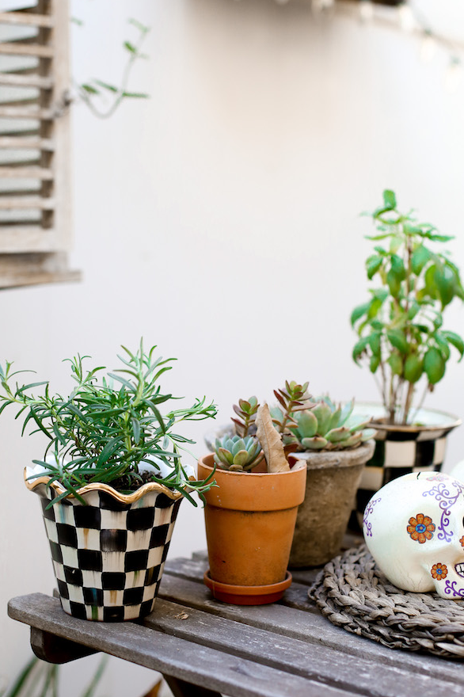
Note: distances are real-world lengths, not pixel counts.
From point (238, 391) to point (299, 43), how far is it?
1.00 metres

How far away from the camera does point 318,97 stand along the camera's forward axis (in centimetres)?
234

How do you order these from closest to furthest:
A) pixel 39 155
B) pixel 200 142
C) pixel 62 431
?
pixel 62 431
pixel 39 155
pixel 200 142

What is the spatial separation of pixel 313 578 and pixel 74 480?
0.40 m

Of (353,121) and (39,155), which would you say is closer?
(39,155)

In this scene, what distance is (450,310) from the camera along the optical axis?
9.55ft

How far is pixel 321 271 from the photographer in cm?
239

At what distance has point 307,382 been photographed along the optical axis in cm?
104

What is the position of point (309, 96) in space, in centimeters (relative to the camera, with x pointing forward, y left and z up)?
(231, -22, 73)

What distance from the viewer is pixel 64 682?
1745 millimetres

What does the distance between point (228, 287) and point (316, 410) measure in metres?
1.00

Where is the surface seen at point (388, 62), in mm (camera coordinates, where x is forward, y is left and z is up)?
(2585, -502, 919)

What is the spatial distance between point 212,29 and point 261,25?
0.62ft

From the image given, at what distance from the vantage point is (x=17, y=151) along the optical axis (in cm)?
130

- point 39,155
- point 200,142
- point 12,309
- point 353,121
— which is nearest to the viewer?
point 39,155

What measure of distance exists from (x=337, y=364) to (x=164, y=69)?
1.01 meters

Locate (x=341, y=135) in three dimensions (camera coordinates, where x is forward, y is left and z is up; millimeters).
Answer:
(2435, -331, 643)

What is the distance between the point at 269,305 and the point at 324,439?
113 centimetres

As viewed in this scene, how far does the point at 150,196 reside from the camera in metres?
1.90

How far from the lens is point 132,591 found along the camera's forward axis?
91 cm

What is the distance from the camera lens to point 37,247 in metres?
1.24

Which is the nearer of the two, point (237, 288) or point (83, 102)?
point (83, 102)

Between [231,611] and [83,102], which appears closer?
[231,611]
